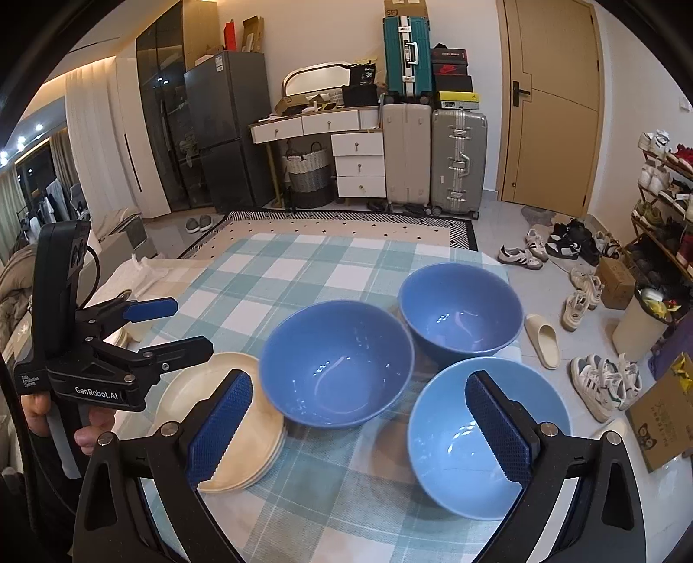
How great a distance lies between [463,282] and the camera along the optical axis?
15.13 inches

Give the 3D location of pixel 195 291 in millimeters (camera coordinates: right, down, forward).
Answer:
(-364, -19, 514)

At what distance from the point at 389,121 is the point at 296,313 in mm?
1559

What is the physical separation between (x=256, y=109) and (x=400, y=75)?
118.7 centimetres

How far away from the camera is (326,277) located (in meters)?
0.520

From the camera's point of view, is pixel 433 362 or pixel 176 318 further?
pixel 176 318

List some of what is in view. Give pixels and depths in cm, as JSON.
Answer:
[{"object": "large blue bowl", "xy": [338, 364], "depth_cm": 34.6}, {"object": "light blue bowl", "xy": [459, 438], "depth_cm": 25.6}]

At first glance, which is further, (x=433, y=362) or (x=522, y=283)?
(x=522, y=283)

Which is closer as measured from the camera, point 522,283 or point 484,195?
point 522,283

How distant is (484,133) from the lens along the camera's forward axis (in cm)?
123.8

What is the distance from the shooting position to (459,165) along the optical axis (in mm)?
1433

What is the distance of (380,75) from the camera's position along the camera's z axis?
1295 mm

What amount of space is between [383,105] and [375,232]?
85.1 centimetres

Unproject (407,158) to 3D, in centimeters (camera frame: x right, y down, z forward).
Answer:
(31.4, -91.2, 151.6)

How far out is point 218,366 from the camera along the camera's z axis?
0.349 meters

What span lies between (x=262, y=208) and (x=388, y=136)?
120.8 cm

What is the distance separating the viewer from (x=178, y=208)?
2430 millimetres

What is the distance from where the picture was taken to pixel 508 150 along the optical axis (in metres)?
1.649
